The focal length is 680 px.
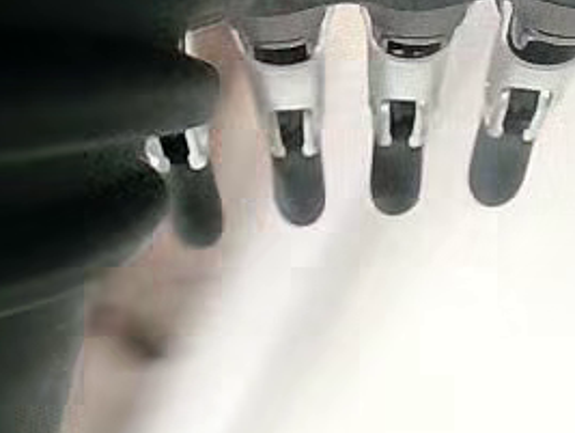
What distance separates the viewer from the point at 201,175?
0.163m

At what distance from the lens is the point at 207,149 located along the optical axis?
0.160 meters

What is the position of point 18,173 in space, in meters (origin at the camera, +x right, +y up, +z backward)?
(-0.022, 0.003, -0.059)

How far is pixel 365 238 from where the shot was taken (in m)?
0.946

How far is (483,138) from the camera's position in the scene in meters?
0.174

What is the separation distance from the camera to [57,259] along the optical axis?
62 mm

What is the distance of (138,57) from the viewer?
0.209ft

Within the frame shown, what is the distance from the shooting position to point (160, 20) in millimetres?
65

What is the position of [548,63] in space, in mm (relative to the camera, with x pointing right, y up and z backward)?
(51, 29, -137)

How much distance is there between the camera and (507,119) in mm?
163

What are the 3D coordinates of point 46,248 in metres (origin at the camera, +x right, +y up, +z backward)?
(-0.021, -0.003, -0.061)

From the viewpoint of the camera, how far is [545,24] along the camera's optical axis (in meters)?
0.119
